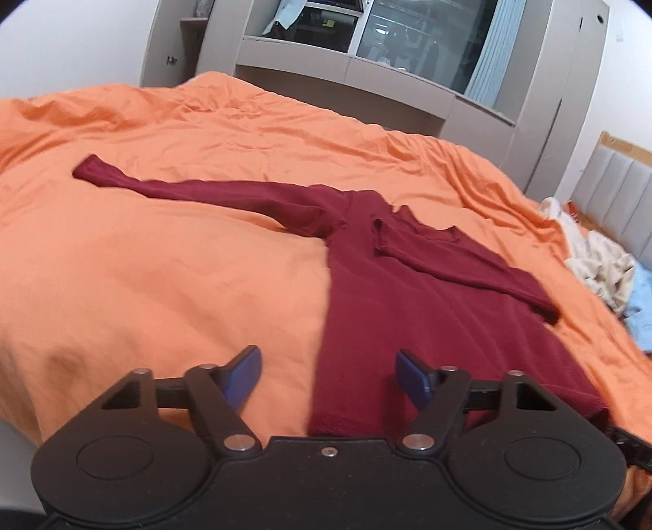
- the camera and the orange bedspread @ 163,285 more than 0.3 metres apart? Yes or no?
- no
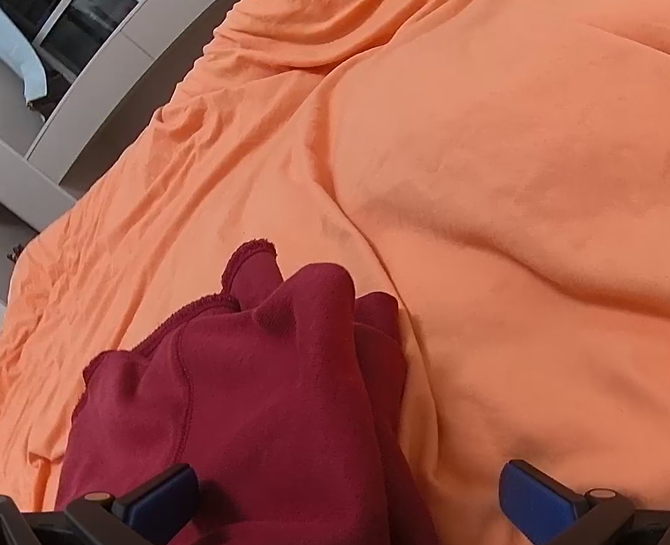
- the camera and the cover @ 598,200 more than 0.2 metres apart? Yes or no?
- no
